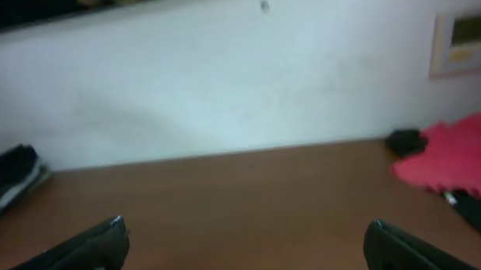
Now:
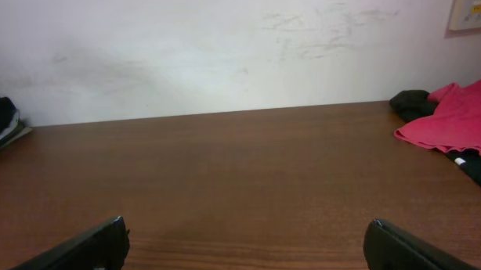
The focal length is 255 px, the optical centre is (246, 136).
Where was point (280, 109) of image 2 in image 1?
[283, 148]
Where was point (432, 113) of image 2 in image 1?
[423, 151]
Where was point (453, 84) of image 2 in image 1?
[439, 123]
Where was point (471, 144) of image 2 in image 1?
[461, 183]
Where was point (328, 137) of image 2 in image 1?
[328, 177]
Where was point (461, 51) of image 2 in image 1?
[446, 90]
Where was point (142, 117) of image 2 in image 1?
[153, 160]
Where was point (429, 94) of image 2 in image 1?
[420, 133]
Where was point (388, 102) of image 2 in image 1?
[383, 139]
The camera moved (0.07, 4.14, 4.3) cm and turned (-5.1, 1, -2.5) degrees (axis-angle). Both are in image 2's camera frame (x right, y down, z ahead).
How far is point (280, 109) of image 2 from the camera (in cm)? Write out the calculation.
Match in image 1: (283, 148)
Lens distortion: small
Corrected for the turn = (283, 148) rotated by (5.1, -1, 2.5) degrees = (278, 127)
Parallax in y = 127 − 109 = 18 px
Pixels from centre = 127 − 136 = -9 px
Depth = (focal length × move down − pixels from centre × move ahead) ÷ parallax = (255 × 4.14 − (-9) × 4.3) ÷ 18 = (1055.7 − (-38.7)) ÷ 18 = 1094.4 ÷ 18 = 60.8 cm
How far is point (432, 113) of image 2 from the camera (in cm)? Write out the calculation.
Match in image 1: (423, 151)
Lens distortion: small
Corrected for the turn = (423, 151) rotated by (5.1, -1, 2.5) degrees = (416, 136)
Parallax in y = 136 − 113 = 23 px
Pixels from centre = 136 − 136 = 0 px
Depth = (focal length × move down − pixels from centre × move ahead) ÷ parallax = (255 × 4.14 − 0 × 4.3) ÷ 23 = (1055.7 − 0) ÷ 23 = 1055.7 ÷ 23 = 45.9 cm
